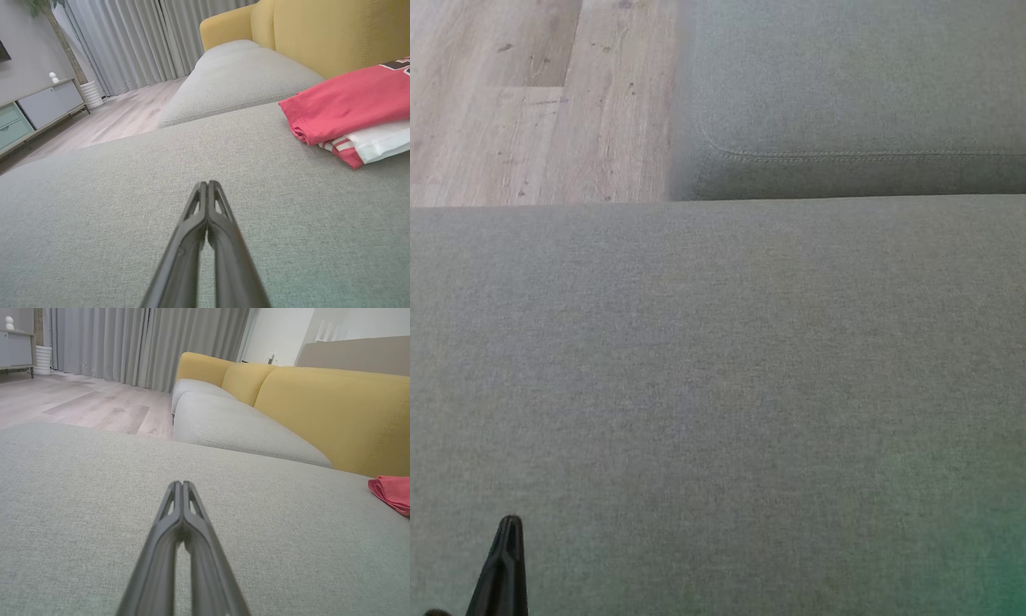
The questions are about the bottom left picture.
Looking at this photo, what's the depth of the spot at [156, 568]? about 58 mm
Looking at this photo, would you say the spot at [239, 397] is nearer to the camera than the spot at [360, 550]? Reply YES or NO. NO
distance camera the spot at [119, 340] about 3229 mm
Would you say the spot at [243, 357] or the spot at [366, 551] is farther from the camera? the spot at [243, 357]
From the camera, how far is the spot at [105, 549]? about 182 mm
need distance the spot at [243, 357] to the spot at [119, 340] about 1961 mm
